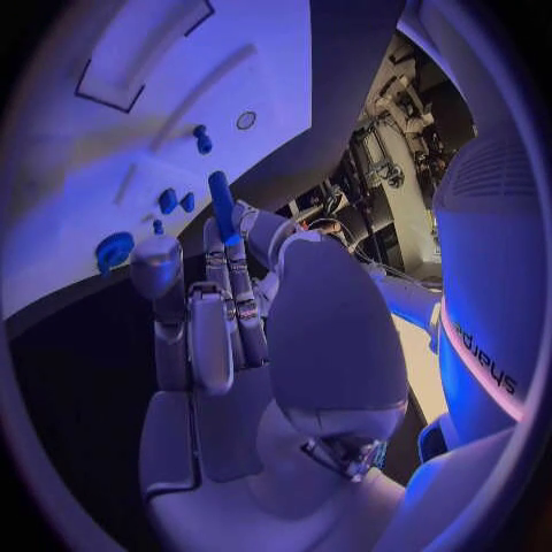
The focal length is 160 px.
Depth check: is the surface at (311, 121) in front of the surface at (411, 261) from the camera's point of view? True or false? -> True.
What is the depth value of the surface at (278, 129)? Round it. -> Roughly 0.18 m.
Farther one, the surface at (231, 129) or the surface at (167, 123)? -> The surface at (231, 129).
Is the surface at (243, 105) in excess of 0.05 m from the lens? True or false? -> True.
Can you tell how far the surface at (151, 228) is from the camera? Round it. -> Roughly 0.20 m.
